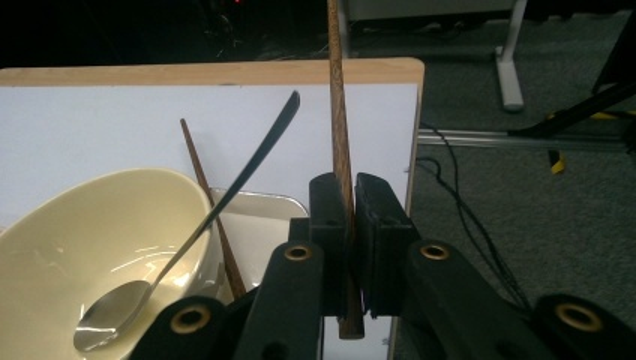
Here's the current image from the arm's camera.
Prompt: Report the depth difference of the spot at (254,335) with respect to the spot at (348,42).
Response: roughly -157 cm

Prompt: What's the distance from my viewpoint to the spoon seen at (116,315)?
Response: roughly 18 cm

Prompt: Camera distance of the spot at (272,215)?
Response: roughly 23 cm

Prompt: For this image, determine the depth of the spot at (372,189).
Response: roughly 9 cm

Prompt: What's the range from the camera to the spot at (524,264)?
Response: roughly 87 cm

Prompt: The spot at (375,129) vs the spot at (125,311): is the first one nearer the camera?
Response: no

